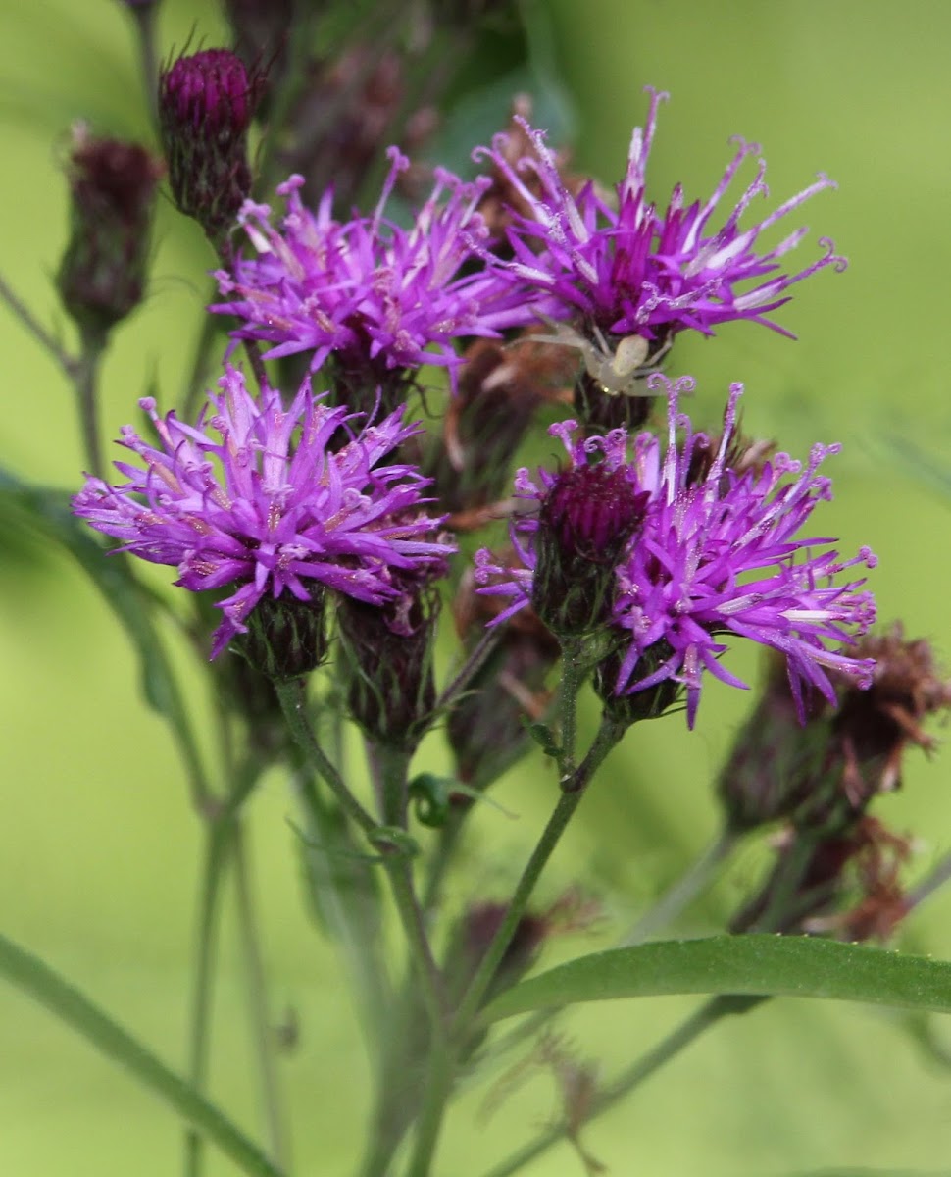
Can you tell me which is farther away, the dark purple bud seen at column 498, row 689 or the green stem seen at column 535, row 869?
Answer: The dark purple bud
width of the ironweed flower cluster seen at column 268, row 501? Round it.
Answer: Approximately 2 centimeters
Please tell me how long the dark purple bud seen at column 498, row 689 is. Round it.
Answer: Approximately 2 centimeters
